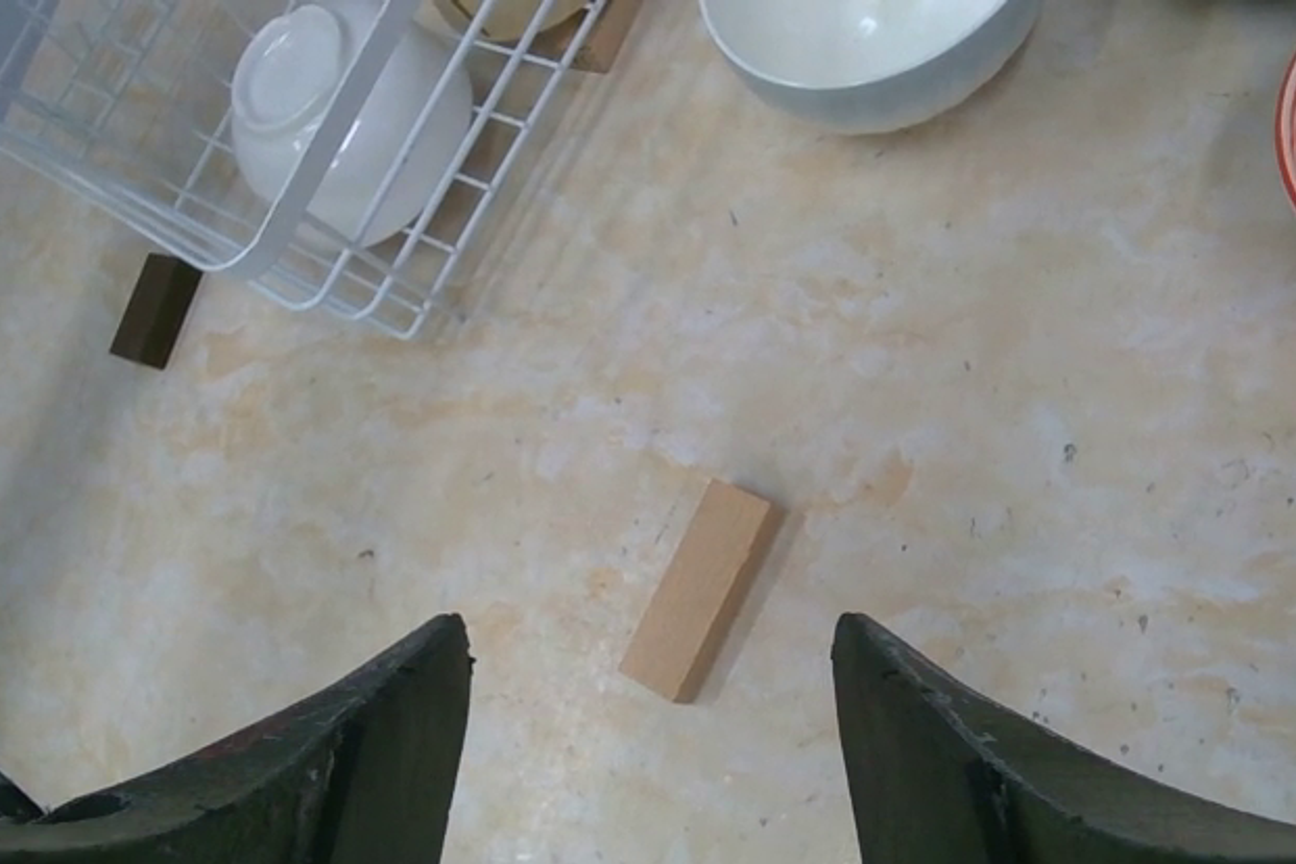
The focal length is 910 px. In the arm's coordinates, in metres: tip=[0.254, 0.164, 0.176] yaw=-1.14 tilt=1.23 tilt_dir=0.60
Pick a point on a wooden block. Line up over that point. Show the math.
Wooden block: at (702, 593)
Going straight down, the gripper lands at: (865, 717)
Gap right in the image: about -0.049 m
Gap up in the image: about 0.041 m
Image right, in the arm's axes = (cos(yaw), sin(yaw)) = (cos(-1.14), sin(-1.14)) = (0.418, -0.909)
Image up, in the arm's axes = (-sin(yaw), cos(yaw)) = (0.909, 0.418)
Move = gap right * image right + gap up * image up = -0.049 * (0.418, -0.909) + 0.041 * (0.909, 0.418) = (0.017, 0.062) m
New position = tip + move = (0.254, 0.164) + (0.017, 0.062) = (0.271, 0.226) m
Length of the move = sqrt(0.017^2 + 0.062^2) = 0.064 m
Lined up already (within 0.02 m)? 0.064 >= 0.02, so no
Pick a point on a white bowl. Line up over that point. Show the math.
White bowl: at (848, 53)
Going straight down, the gripper lands at: (865, 717)
Gap right in the image: about 0.018 m
Gap up in the image: about 0.225 m
Image right, in the arm's axes = (cos(yaw), sin(yaw)) = (cos(-1.14), sin(-1.14)) = (0.418, -0.909)
Image up, in the arm's axes = (-sin(yaw), cos(yaw)) = (0.909, 0.418)
Move = gap right * image right + gap up * image up = 0.018 * (0.418, -0.909) + 0.225 * (0.909, 0.418) = (0.212, 0.078) m
New position = tip + move = (0.254, 0.164) + (0.212, 0.078) = (0.466, 0.242) m
Length of the move = sqrt(0.212^2 + 0.078^2) = 0.226 m
Lined up already (within 0.02 m)? 0.226 >= 0.02, so no
